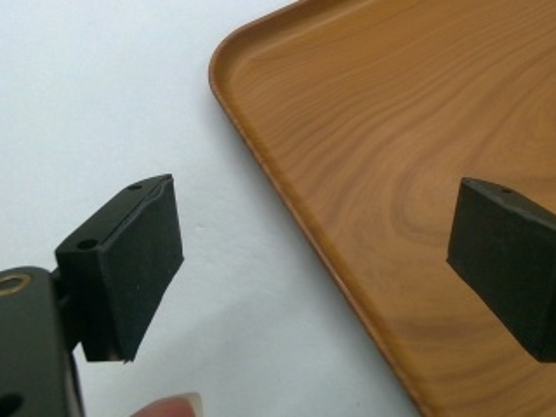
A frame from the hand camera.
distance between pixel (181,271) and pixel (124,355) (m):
0.078
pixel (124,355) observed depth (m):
0.077
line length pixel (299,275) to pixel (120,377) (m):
0.076
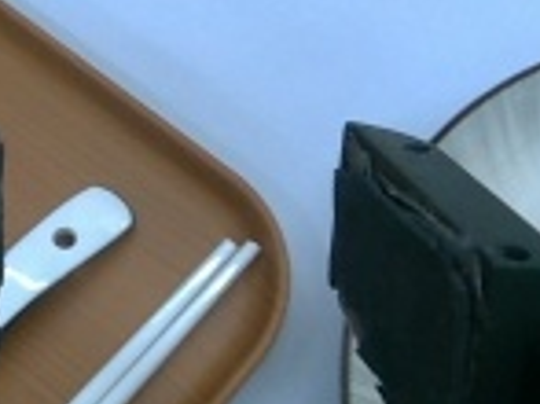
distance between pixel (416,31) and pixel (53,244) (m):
0.124
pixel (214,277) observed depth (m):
0.207
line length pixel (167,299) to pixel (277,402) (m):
0.037
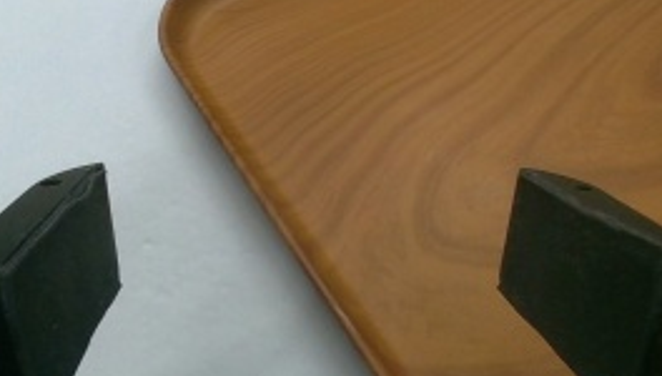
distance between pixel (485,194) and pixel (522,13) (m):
0.075
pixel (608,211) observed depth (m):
0.090
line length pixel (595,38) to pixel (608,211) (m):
0.129
